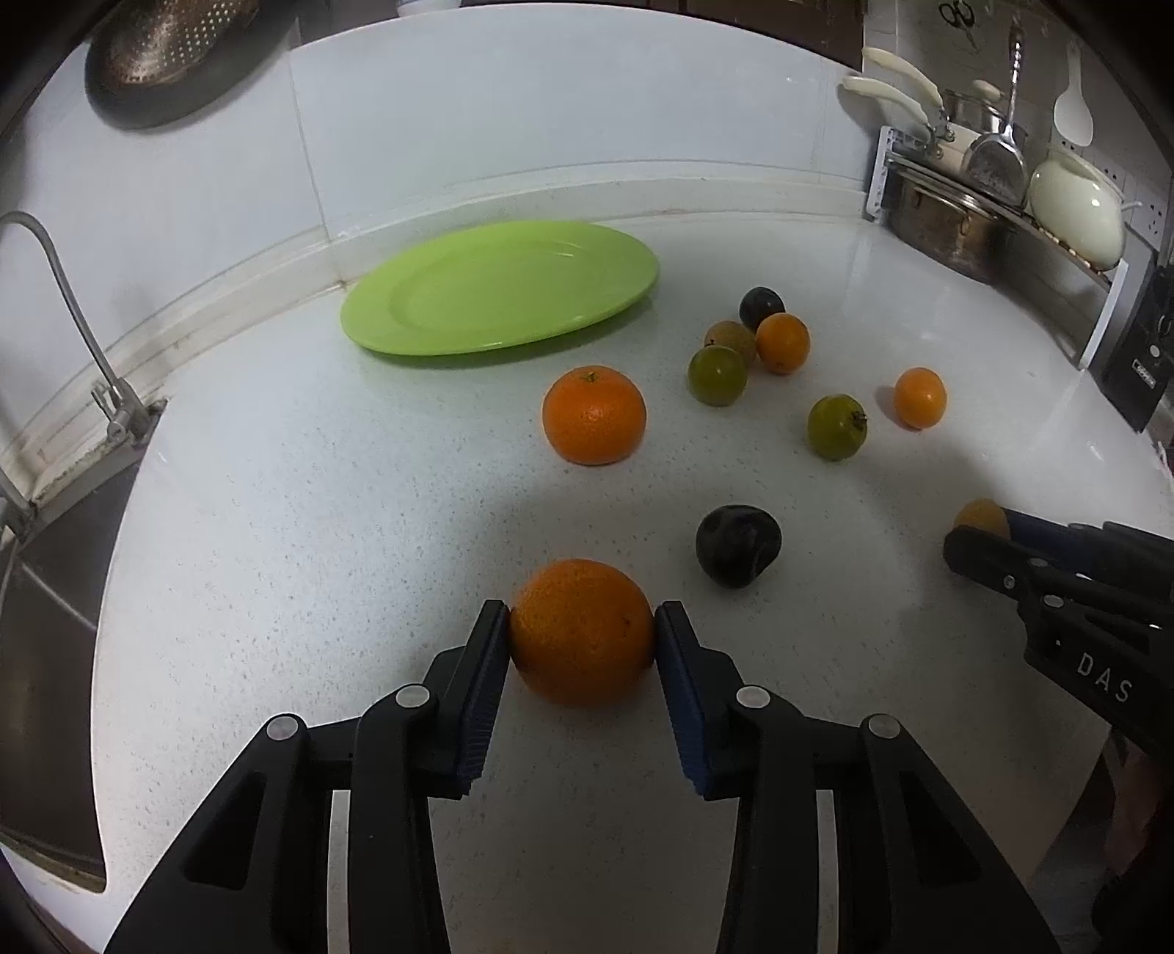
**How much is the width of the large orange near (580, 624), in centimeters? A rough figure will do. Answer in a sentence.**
To grasp the large orange near (580, 624), the gripper must open about 3cm.

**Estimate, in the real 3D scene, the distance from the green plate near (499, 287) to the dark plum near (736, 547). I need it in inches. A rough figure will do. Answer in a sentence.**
From the green plate near (499, 287) to the dark plum near (736, 547) it is 10in.

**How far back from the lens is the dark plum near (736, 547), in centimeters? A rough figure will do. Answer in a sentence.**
From the lens, the dark plum near (736, 547) is about 13cm away.

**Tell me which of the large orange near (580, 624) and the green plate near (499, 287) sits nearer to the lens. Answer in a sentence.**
Weighing the large orange near (580, 624) against the green plate near (499, 287) for camera distance, the nearer is the large orange.

